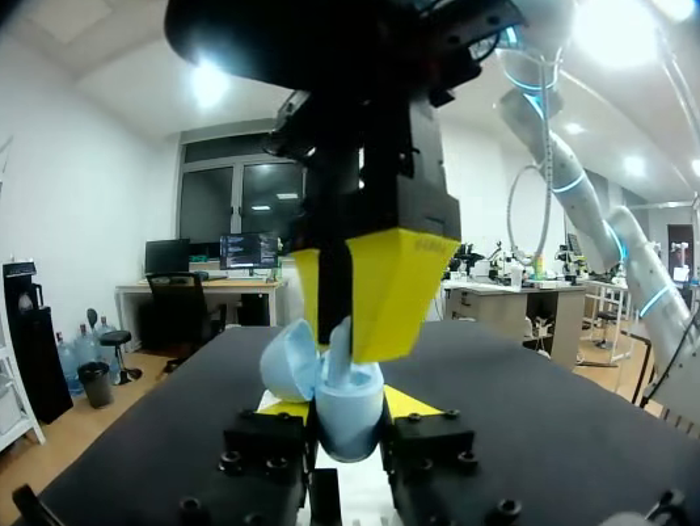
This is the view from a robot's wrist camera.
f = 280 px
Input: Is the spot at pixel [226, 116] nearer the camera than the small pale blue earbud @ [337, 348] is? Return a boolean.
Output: False
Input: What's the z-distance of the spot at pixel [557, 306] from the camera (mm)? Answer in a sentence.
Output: The spot at pixel [557, 306] sits 1474 mm from the camera.
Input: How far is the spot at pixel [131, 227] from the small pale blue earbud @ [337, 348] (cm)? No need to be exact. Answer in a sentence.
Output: The real-world distance between the spot at pixel [131, 227] and the small pale blue earbud @ [337, 348] is approximately 291 cm.
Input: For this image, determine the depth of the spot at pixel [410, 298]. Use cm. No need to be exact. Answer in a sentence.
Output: The spot at pixel [410, 298] sits 7 cm from the camera.
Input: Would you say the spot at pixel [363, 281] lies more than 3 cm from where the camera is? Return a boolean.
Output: True
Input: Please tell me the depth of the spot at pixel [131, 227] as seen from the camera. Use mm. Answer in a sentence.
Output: Looking through the camera, the spot at pixel [131, 227] is about 2051 mm away.
